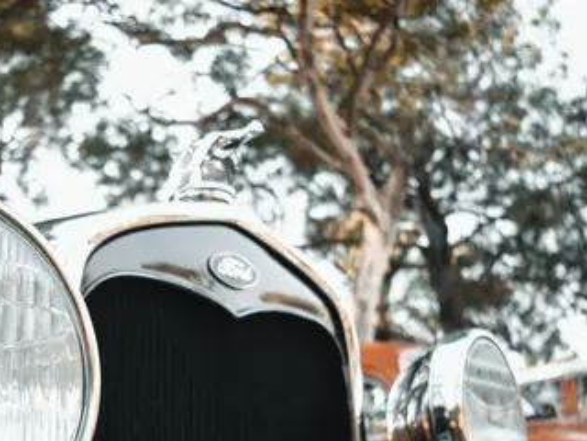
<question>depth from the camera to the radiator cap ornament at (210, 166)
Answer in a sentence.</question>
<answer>In this image, the depth of the radiator cap ornament at (210, 166) is roughly 1412 mm.</answer>
